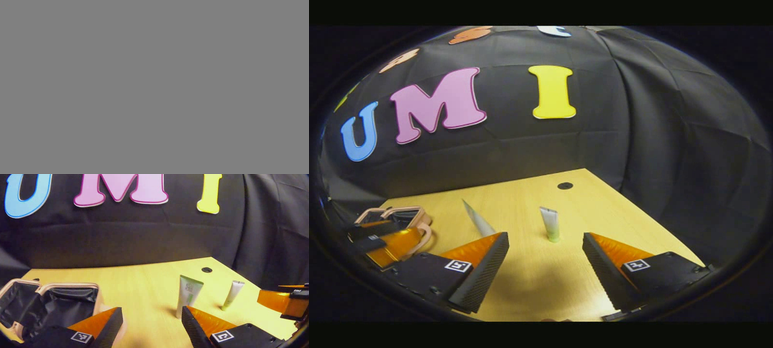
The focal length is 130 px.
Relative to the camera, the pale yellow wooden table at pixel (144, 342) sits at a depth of 23.7 cm.
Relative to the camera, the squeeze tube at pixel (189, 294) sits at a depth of 26.4 cm.
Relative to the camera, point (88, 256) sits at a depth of 49.2 cm.
